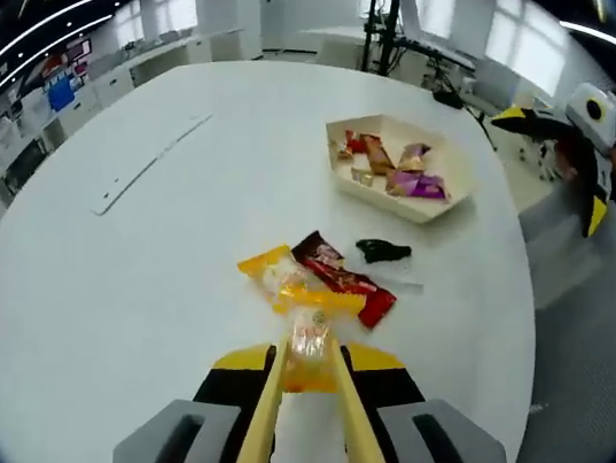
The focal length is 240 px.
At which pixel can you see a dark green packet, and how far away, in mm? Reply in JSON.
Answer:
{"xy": [382, 249], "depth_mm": 216}

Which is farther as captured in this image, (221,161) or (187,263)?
(221,161)

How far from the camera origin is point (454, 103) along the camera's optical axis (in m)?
0.520

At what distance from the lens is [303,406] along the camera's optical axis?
0.145 metres

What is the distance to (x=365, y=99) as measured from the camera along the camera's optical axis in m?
0.474

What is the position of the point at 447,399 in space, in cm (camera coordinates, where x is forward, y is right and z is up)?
(14.2, 11.9, -13.9)

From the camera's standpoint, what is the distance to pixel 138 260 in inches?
8.46

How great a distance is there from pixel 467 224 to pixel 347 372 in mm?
268

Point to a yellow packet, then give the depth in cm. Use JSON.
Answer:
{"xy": [273, 272], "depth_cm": 19.7}

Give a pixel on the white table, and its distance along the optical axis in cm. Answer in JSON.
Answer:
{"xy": [126, 280], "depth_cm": 19.9}

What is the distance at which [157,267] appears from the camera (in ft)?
0.694

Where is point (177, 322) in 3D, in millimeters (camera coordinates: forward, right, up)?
(179, -115, -78)

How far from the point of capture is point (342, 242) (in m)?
0.236

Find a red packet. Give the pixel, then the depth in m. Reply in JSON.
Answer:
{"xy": [347, 283], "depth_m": 0.195}

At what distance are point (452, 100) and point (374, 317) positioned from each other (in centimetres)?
65.6

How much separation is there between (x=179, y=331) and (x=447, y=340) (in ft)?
0.777

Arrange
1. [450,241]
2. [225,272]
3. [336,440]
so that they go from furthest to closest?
[450,241]
[225,272]
[336,440]

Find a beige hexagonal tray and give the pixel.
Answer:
(430, 206)

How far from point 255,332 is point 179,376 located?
0.077m

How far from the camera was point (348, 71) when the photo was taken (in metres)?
0.629

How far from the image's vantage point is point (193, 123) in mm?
394

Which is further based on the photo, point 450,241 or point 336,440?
point 450,241
